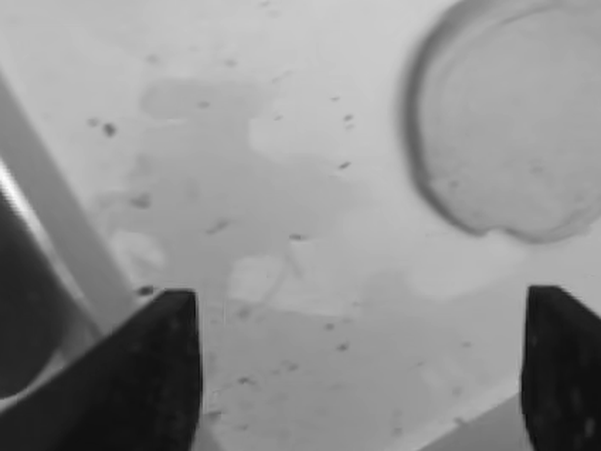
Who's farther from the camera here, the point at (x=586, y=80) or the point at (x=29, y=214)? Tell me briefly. The farther one is the point at (x=586, y=80).
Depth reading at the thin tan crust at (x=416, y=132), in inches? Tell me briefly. The thin tan crust at (x=416, y=132) sits about 9.3 inches away.
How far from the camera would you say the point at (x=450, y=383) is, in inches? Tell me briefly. Around 10.1 inches.
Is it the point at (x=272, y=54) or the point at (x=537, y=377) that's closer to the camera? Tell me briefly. I'd say the point at (x=537, y=377).
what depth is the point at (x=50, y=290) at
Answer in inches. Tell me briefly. It's roughly 8.4 inches from the lens.
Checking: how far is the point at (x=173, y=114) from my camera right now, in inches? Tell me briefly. Somewhere near 9.0 inches.
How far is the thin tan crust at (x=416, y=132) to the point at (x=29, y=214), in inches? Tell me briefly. That's roughly 4.9 inches.
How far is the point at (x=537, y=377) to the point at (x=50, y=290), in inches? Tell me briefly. Around 5.9 inches, point to point.
